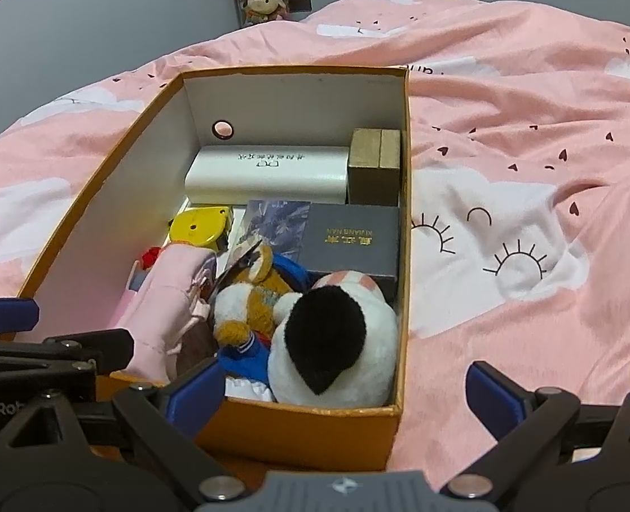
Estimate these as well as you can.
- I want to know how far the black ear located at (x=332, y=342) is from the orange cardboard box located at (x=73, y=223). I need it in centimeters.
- About 18.6 centimeters
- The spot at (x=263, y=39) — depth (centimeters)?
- About 65.3 centimeters
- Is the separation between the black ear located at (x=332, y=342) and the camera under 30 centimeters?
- Yep
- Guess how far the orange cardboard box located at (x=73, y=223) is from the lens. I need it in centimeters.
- About 24.6 centimeters
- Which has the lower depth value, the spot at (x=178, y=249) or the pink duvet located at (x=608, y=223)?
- The spot at (x=178, y=249)
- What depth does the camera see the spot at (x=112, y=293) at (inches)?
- About 11.7 inches
